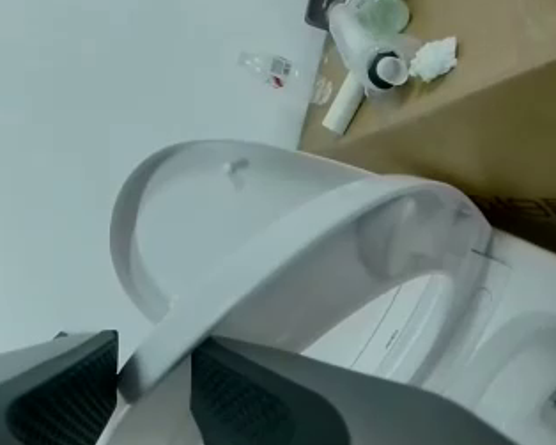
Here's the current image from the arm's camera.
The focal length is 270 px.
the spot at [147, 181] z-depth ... 41.0 cm
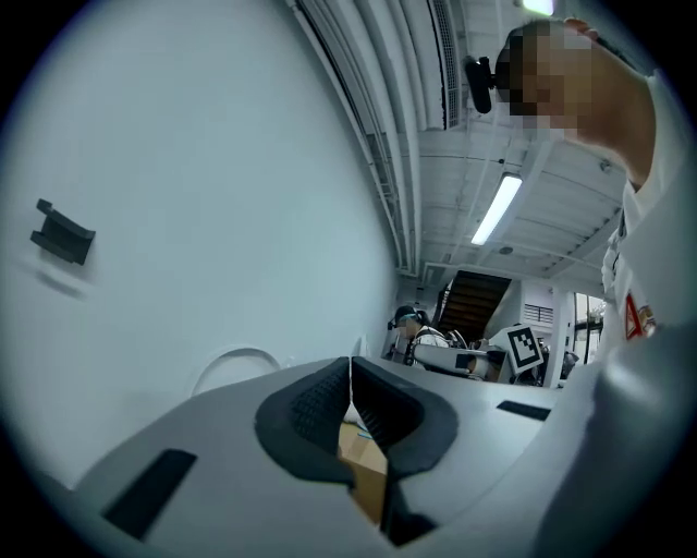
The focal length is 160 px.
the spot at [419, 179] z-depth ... 131.4 cm
